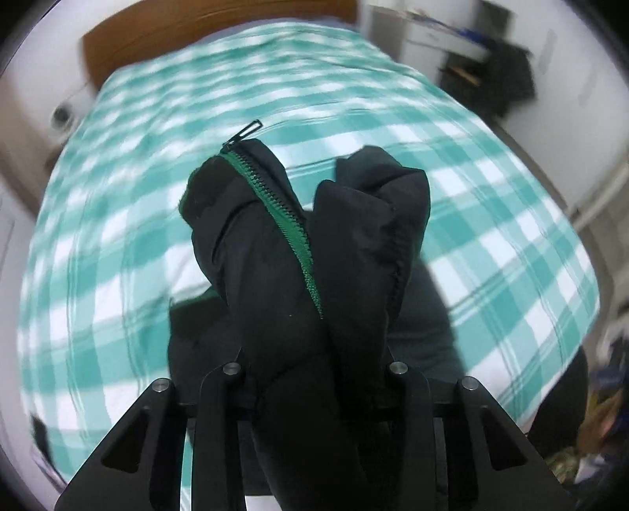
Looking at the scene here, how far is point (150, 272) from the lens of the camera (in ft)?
1.065

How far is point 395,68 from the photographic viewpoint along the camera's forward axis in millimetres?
758

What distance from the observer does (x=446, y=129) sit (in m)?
0.555

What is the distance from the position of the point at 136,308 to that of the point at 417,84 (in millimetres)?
1105

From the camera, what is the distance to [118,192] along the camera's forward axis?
0.412m

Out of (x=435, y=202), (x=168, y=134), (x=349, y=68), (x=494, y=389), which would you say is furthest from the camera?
(x=349, y=68)

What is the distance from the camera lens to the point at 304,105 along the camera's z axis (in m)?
0.582

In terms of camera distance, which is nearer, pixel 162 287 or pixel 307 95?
pixel 162 287

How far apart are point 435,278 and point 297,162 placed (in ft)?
1.063

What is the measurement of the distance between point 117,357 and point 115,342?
0.080 feet

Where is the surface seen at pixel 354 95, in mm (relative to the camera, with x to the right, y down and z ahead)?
(131, -515, 629)

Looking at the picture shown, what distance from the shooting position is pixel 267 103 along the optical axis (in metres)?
0.593

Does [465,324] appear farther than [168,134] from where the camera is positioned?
No

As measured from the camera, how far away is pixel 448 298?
0.317m

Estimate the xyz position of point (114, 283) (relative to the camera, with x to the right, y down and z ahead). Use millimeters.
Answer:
(-337, 42, 312)

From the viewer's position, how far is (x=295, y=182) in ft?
1.365

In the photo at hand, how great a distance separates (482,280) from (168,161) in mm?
681
